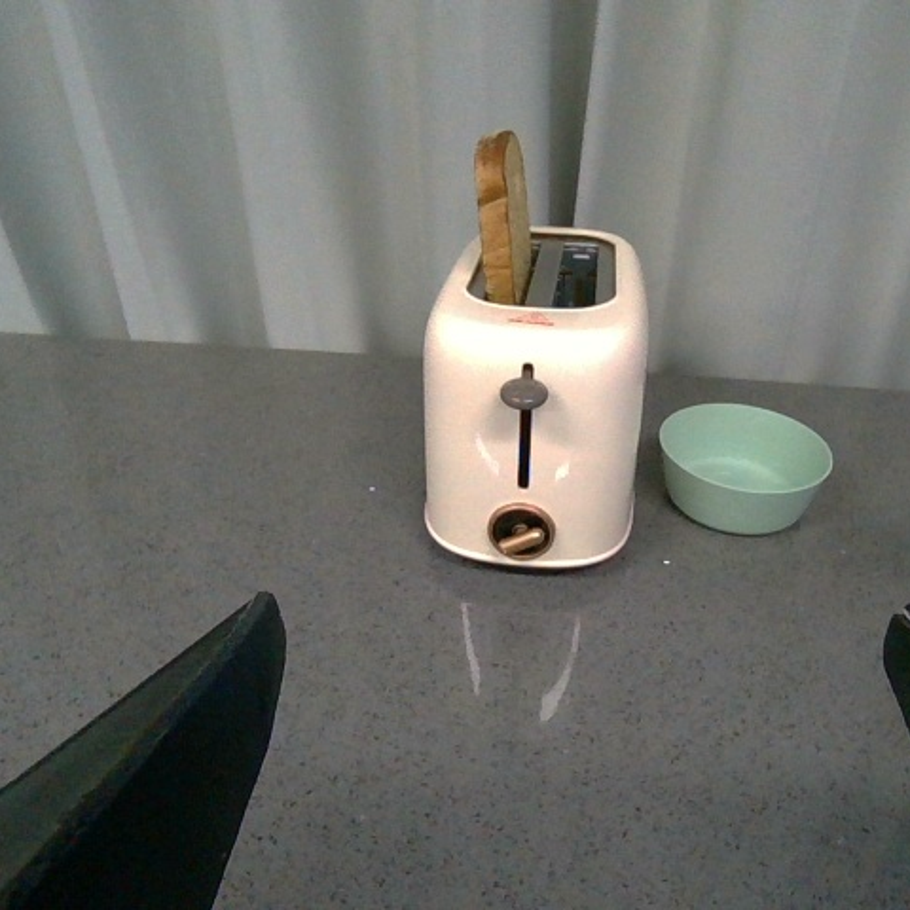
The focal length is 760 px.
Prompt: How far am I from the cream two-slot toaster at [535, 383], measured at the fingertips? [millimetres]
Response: The cream two-slot toaster at [535, 383] is 291 mm away.

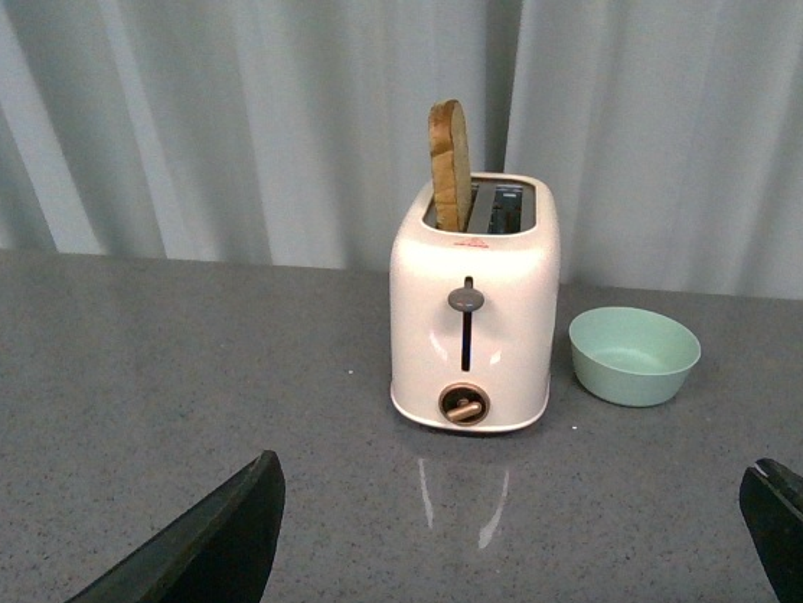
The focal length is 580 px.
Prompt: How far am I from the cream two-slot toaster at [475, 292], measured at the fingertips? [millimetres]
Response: The cream two-slot toaster at [475, 292] is 292 mm away.

